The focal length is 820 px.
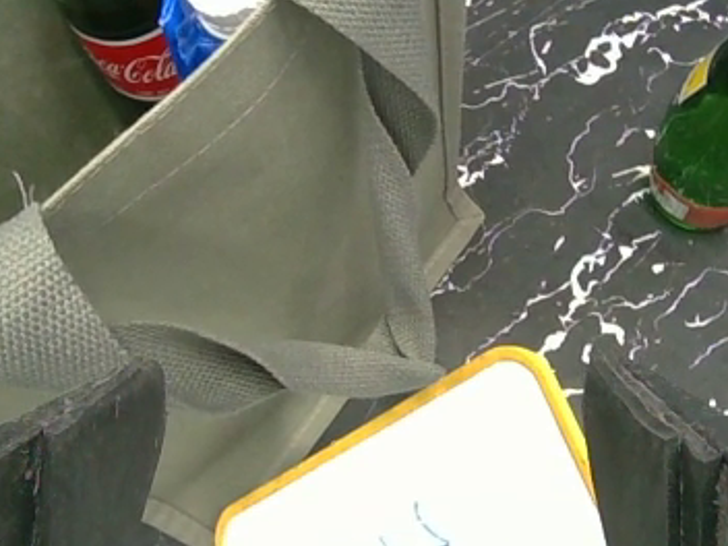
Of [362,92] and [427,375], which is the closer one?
[362,92]

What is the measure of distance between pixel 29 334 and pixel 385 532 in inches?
8.41

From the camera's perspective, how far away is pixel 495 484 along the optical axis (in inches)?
12.51

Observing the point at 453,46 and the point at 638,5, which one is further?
the point at 638,5

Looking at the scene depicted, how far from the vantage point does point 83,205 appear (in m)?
0.192

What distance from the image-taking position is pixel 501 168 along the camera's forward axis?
504mm

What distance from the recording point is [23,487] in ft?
0.317

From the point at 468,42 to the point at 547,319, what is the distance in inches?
7.82

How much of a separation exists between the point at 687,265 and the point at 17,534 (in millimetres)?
438

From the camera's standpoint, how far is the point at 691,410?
107 millimetres

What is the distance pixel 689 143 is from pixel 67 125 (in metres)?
0.316

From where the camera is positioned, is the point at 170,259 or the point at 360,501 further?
the point at 360,501

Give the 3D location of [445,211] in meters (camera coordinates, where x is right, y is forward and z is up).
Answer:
(0.049, 0.483, 0.036)

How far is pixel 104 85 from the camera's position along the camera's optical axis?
430 millimetres

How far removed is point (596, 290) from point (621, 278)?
0.66 inches

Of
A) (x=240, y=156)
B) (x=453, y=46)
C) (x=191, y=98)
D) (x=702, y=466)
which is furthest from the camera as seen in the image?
(x=453, y=46)

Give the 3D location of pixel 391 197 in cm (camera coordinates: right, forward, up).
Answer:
(0.9, 25.8, 2.4)

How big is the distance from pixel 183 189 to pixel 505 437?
0.169 m

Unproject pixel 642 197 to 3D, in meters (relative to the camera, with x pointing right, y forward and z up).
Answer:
(0.169, 0.485, 0.046)

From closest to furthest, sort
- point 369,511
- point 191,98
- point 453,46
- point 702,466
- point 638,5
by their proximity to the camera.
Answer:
point 702,466, point 191,98, point 453,46, point 369,511, point 638,5

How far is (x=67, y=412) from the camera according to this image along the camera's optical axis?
0.372ft

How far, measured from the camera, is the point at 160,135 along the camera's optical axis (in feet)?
0.635

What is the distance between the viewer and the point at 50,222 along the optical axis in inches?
7.48
